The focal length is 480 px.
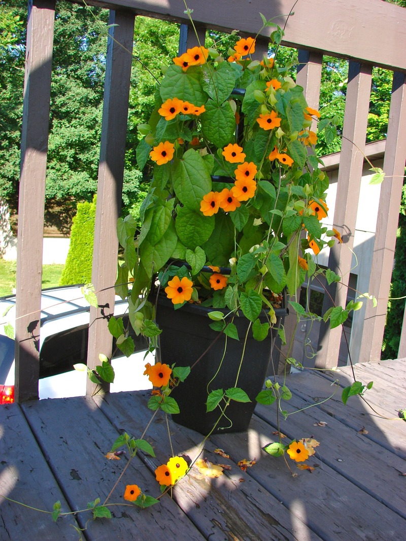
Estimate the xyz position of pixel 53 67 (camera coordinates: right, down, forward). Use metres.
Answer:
(-4.57, -6.21, 14.79)

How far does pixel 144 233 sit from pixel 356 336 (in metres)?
6.55

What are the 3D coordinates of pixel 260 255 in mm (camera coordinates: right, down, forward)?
(119, -31, 1004)

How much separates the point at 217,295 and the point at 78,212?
10832 millimetres

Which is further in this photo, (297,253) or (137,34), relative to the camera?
(137,34)

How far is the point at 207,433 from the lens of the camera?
1.16 m

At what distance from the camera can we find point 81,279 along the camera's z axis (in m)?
10.8

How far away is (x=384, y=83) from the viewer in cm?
1389

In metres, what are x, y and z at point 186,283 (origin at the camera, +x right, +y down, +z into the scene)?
(-0.03, 0.03, 1.01)

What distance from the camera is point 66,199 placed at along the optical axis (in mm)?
16531

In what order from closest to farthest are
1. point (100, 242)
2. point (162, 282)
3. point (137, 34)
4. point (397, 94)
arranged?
1. point (162, 282)
2. point (100, 242)
3. point (397, 94)
4. point (137, 34)

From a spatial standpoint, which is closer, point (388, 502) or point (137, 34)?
point (388, 502)

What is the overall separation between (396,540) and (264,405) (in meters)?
0.55

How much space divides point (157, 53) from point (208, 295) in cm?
1579

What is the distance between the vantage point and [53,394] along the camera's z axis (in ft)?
8.91

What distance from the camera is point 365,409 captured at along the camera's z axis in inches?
55.1

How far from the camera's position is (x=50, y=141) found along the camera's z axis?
48.2ft

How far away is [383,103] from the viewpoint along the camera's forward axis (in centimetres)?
1377

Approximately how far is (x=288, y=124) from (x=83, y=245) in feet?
34.7

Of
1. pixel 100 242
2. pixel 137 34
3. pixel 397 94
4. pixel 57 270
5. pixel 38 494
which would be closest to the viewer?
pixel 38 494

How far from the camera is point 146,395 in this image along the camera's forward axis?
1.36 m

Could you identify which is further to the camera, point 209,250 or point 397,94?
point 397,94

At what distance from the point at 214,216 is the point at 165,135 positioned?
206 mm
